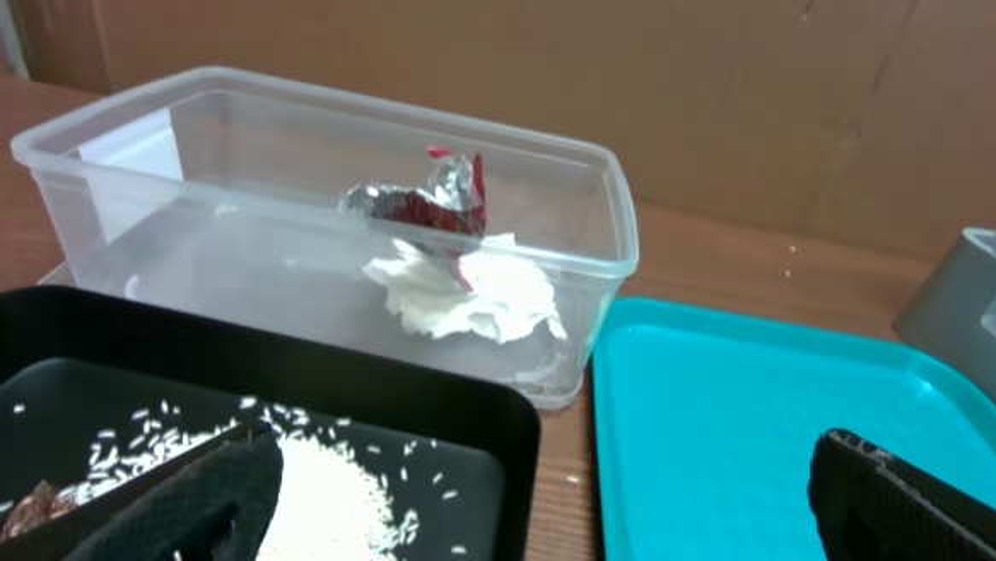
remaining TCP advance to the black tray @ (105, 354)?
around 16.0cm

What left-right shift would put the TCP in line with the black tray @ (105, 354)?
left 22.8cm

